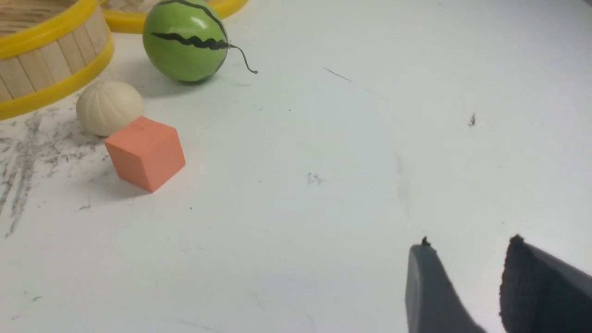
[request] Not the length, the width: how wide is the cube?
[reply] 5.3 cm
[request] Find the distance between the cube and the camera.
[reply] 28.2 cm
